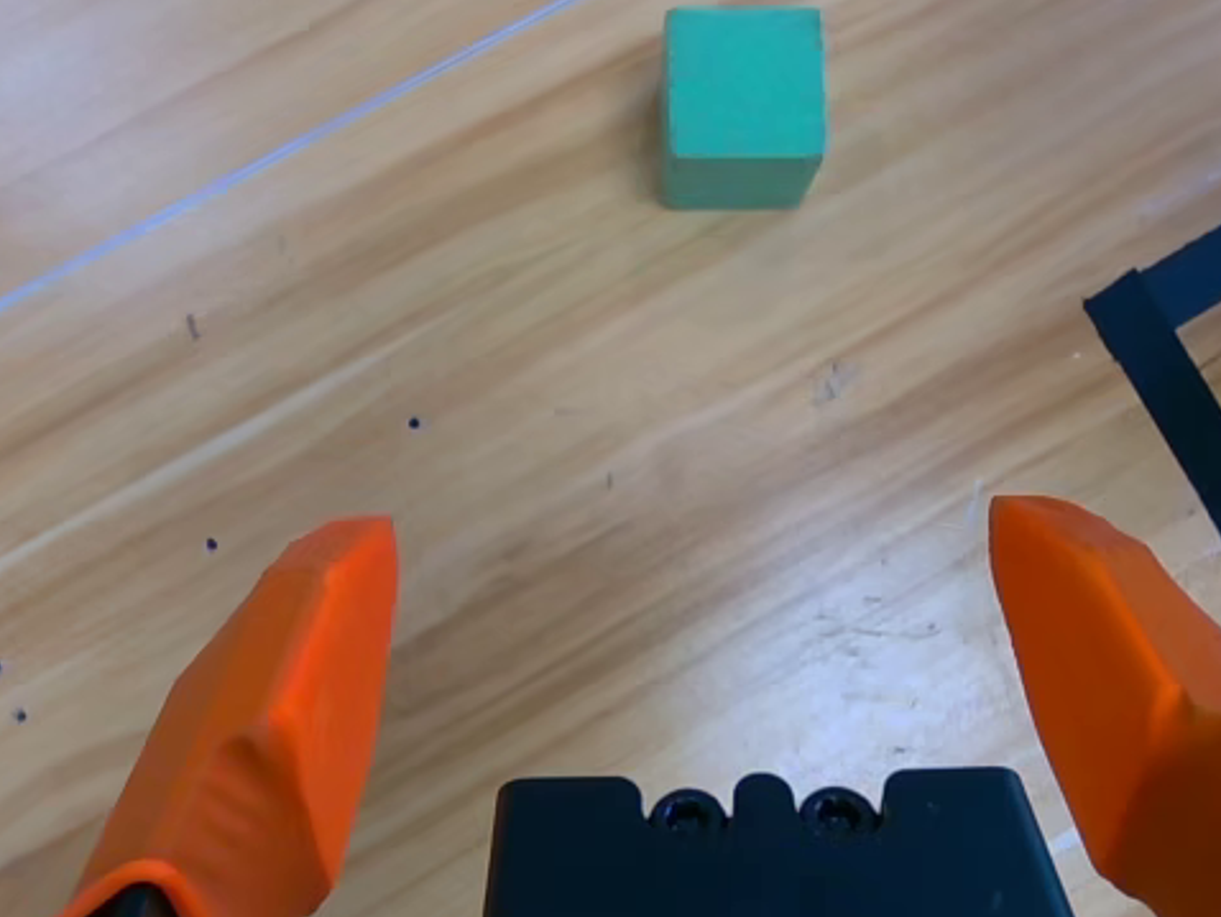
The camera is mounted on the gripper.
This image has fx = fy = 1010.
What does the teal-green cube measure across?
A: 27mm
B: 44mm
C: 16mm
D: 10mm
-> B
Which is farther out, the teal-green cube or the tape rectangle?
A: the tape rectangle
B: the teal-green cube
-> A
